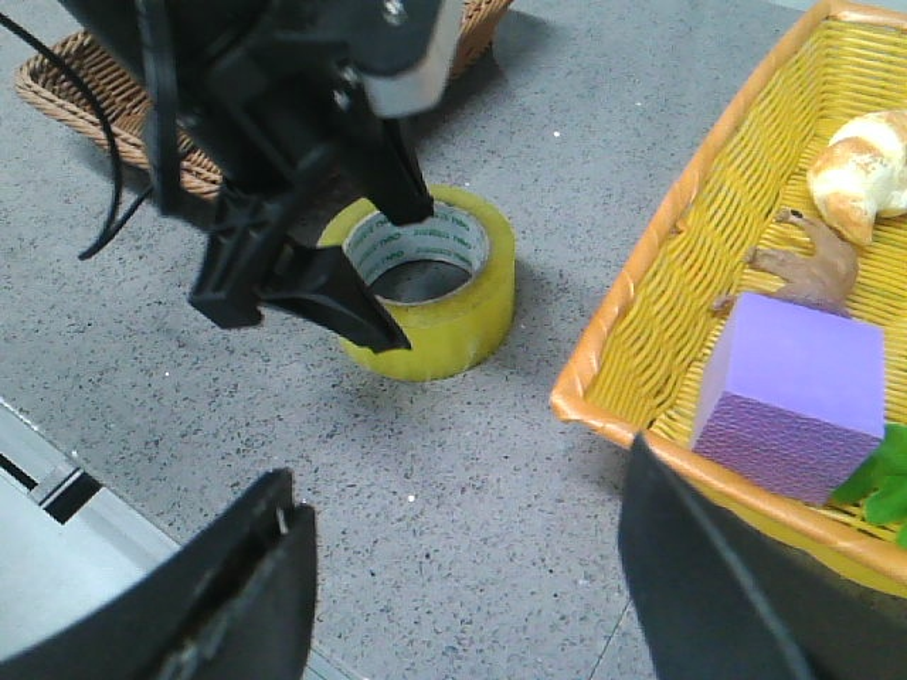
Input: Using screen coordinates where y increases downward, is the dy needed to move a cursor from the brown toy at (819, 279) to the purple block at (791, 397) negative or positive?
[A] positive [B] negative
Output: [A]
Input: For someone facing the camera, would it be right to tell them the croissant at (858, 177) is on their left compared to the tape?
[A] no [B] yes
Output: [B]
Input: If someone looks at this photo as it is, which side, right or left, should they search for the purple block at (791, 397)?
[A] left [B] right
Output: [B]
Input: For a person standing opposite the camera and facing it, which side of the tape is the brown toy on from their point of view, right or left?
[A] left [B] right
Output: [A]
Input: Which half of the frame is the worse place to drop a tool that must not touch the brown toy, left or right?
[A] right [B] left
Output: [A]
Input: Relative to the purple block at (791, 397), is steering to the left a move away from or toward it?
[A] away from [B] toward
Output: [A]
